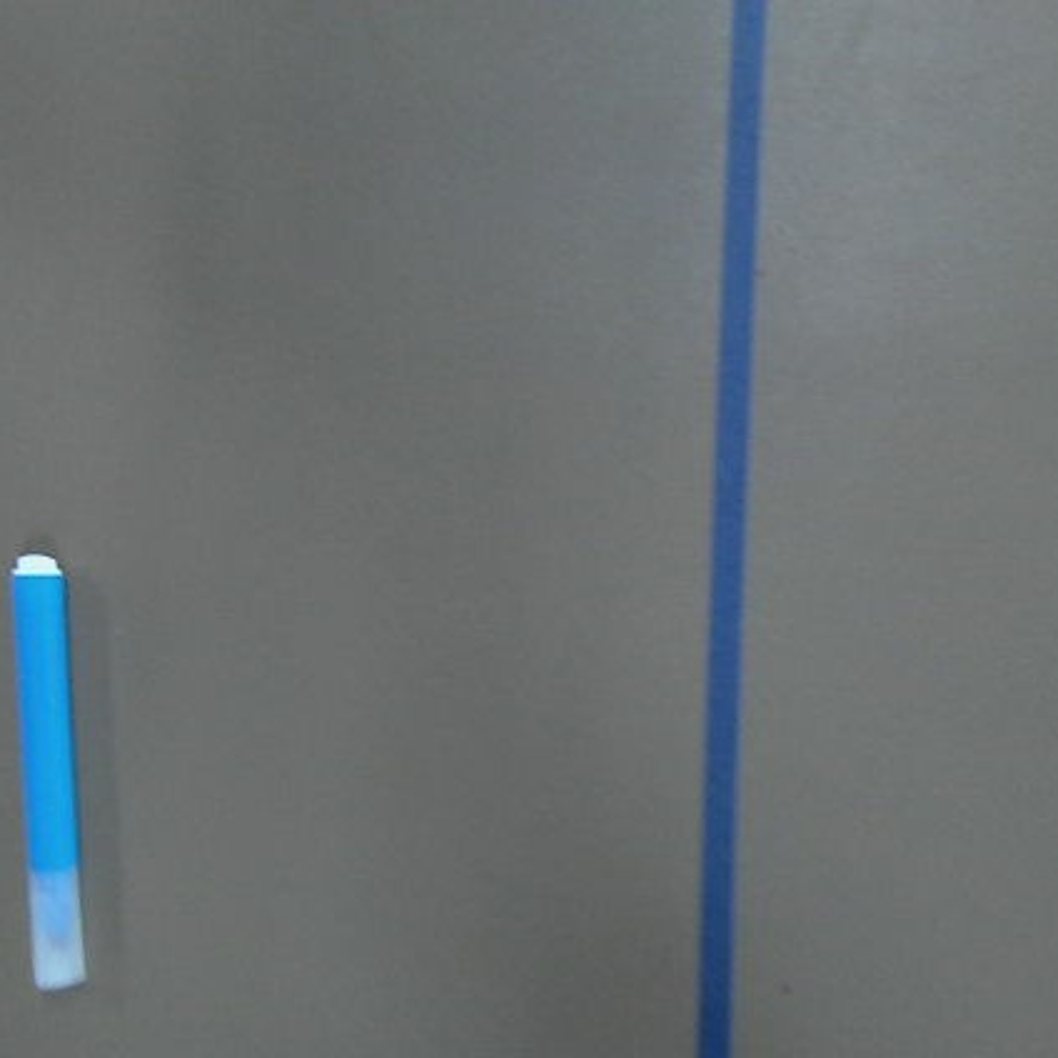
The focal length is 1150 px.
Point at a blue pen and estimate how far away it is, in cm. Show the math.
Pixel: (36, 580)
Edge pixels: (37, 554), (60, 985)
Size in the image = √((60 − 37)² + (985 − 554)²) = 432 px
True size ≈ 13.9 cm
Depth = focal length × true size / size in the image = 1150 × 13.9 / 432 = 37.0 cm
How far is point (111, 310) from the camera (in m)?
0.373
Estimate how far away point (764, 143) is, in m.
0.349
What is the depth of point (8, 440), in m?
0.376
